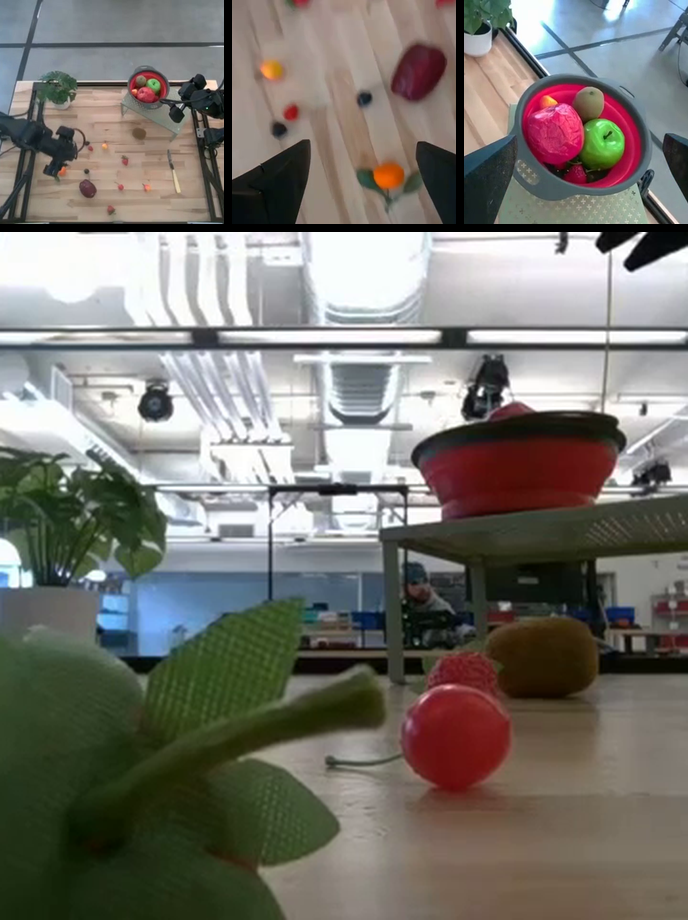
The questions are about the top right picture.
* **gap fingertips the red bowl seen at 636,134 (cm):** 23.1
